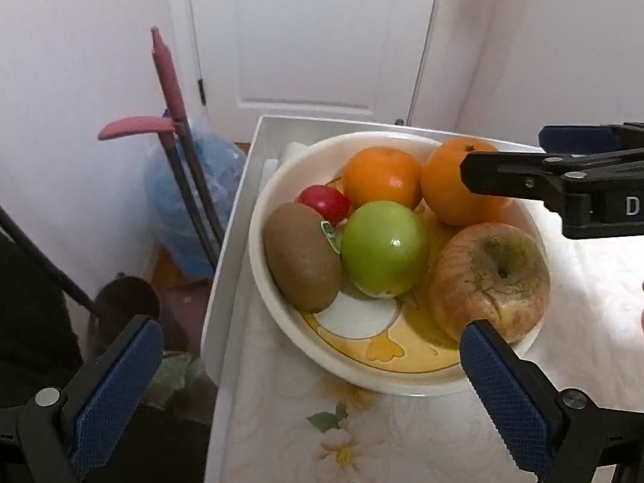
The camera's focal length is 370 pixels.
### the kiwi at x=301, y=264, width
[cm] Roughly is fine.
4

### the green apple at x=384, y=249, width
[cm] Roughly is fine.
5

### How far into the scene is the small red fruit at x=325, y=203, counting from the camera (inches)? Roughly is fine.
9

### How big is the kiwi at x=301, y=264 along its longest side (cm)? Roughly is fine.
6

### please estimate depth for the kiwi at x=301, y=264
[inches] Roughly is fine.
8

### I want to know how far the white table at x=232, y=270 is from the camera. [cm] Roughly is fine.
21

